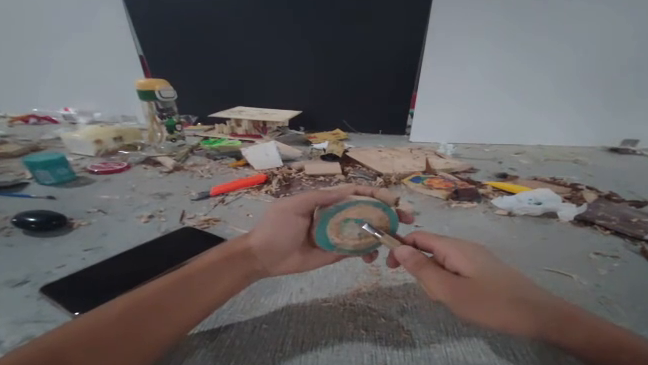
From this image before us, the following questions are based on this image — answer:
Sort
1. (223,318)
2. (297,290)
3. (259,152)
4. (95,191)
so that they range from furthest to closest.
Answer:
(259,152) → (95,191) → (297,290) → (223,318)

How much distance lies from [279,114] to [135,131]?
0.373 meters

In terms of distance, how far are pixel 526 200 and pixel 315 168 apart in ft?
1.289

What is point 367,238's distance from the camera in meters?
0.268

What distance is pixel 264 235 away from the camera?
23.7 centimetres

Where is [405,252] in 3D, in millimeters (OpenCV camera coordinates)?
(62, 70, 229)

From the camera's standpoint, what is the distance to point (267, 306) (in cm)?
28.7

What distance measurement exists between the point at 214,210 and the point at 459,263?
1.267 feet

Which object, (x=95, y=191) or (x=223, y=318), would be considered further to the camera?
(x=95, y=191)

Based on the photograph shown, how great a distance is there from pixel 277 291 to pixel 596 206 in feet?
1.737

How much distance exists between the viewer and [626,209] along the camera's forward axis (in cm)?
48.5

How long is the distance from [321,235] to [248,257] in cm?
6.1

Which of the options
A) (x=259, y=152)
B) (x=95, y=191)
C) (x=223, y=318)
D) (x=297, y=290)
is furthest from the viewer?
(x=259, y=152)

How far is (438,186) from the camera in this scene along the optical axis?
1.825 feet

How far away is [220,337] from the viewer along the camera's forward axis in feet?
0.825

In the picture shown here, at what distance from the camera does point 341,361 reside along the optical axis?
0.742ft

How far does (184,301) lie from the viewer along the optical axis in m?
0.221

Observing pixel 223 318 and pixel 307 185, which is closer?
pixel 223 318

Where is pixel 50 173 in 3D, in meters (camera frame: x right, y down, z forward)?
(-0.477, -0.018, 0.587)

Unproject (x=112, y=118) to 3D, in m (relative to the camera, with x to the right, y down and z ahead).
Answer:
(-0.732, -0.289, 1.182)

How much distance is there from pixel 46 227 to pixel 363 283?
423 mm

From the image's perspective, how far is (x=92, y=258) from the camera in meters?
0.368

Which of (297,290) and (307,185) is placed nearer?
(297,290)
